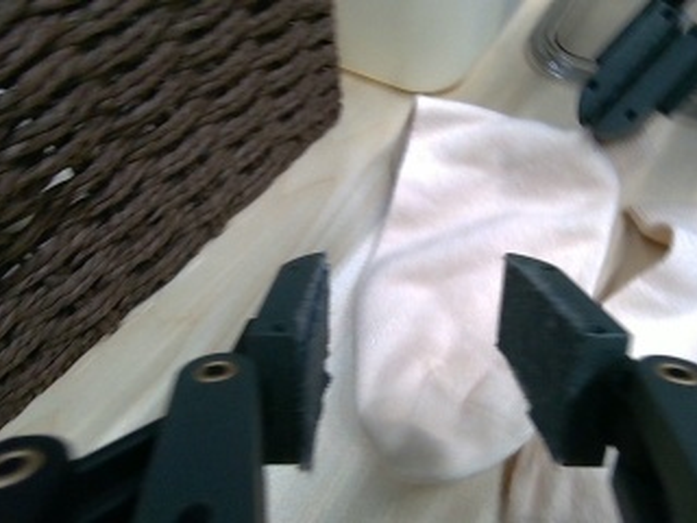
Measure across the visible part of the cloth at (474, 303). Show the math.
Physical size ~ 13.6 cm
Edge pixels: (420, 479), (531, 123)
Apparent size = sqrt((531 - 420)**2 + (479 - 123)**2) = 373 px
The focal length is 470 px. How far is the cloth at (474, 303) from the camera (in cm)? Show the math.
Depth = focal length * physical size / apparent size = 470 * 13.6 / 373 = 17.1 cm
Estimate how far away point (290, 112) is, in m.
0.191
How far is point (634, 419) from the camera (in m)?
0.065
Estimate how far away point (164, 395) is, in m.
0.157
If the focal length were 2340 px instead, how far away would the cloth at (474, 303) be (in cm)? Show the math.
Depth = focal length * physical size / apparent size = 2340 * 13.6 / 373 = 85.3 cm
